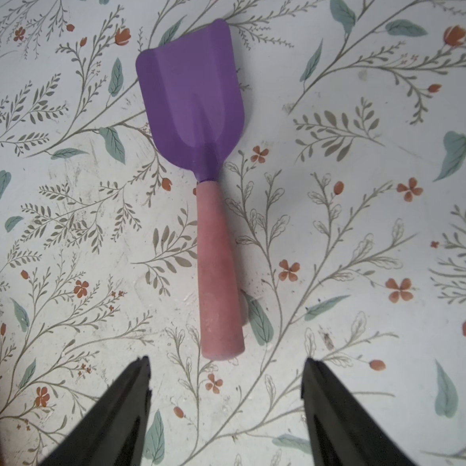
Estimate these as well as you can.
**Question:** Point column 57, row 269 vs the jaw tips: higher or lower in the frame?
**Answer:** Higher

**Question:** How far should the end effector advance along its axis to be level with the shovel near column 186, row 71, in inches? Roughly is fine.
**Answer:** 6 in

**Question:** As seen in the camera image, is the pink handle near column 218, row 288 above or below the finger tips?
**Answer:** Above

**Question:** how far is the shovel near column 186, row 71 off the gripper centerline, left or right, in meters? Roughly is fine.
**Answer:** Left by 0.03 m

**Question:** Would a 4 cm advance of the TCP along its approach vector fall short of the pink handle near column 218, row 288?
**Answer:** Yes

